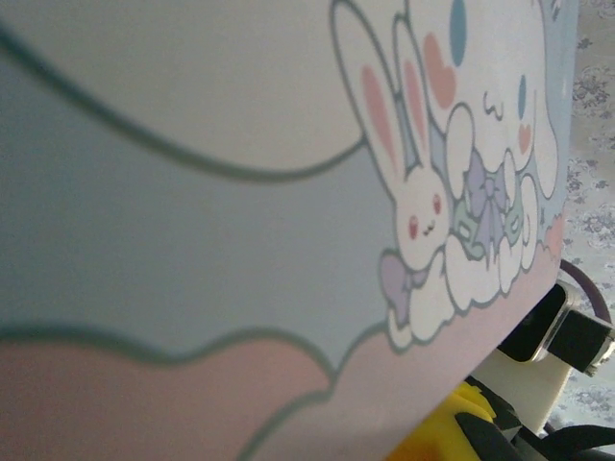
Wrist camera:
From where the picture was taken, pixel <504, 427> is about 138 mm away.
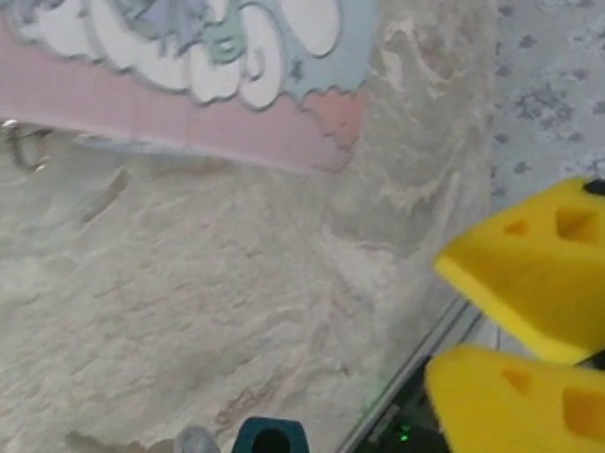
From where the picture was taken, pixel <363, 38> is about 188 mm away.
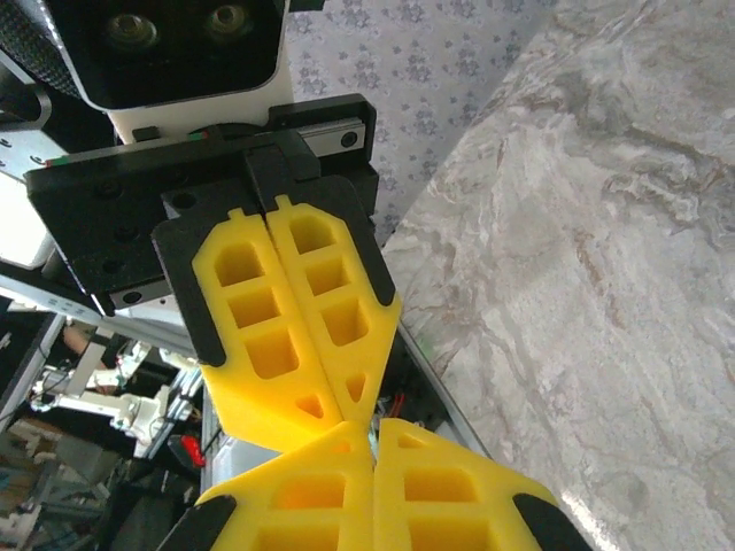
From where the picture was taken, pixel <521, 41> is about 745 mm away.
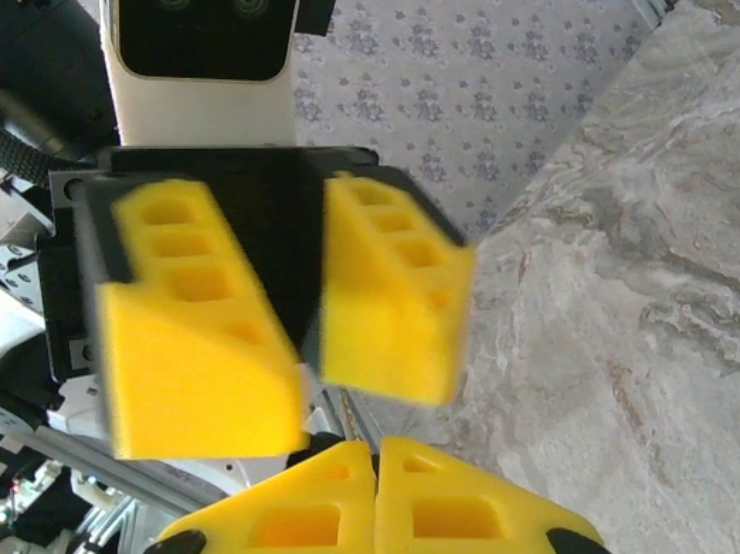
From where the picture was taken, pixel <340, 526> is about 68 mm away.
